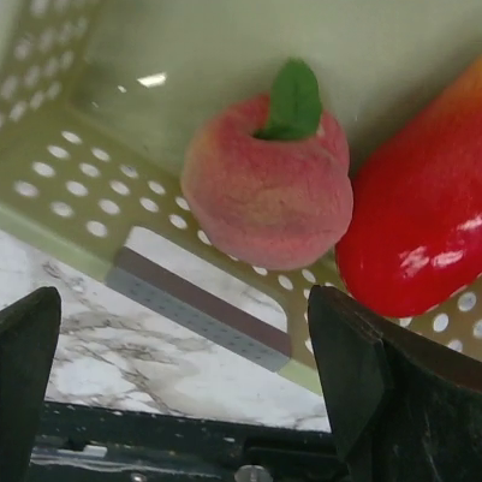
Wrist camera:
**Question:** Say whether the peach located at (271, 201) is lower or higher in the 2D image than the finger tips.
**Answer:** higher

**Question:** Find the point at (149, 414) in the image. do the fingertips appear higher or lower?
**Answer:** higher

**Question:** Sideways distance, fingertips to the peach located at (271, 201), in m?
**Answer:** 0.031m right

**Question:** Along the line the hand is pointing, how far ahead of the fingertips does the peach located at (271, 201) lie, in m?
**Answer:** 0.035m

